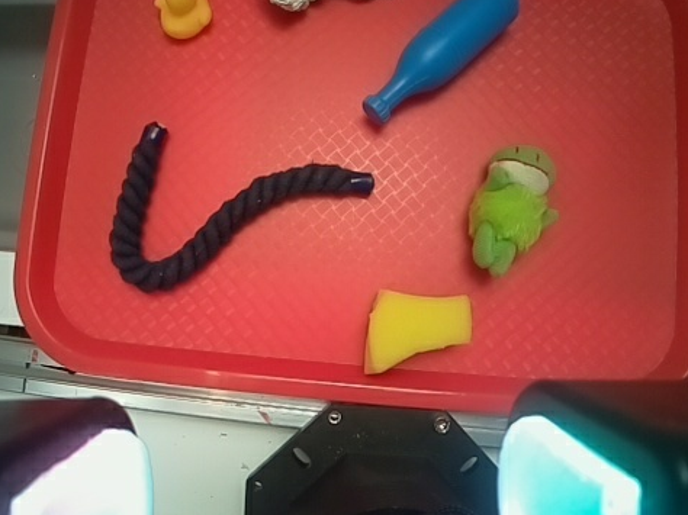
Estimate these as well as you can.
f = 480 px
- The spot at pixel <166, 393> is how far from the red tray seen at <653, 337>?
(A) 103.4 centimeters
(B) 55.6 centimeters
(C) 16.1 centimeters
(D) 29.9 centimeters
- (D) 29.9 centimeters
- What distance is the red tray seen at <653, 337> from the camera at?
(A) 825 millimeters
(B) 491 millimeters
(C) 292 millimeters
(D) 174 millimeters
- (C) 292 millimeters
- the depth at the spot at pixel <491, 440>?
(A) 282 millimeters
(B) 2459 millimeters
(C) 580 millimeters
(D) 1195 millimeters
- (A) 282 millimeters
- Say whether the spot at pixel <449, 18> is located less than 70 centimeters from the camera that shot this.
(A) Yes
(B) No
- (A) Yes
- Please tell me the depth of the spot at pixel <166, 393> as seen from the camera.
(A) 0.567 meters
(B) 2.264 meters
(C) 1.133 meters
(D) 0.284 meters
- (D) 0.284 meters
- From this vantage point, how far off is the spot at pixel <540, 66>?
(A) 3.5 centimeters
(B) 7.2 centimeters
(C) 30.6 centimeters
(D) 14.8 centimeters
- (C) 30.6 centimeters
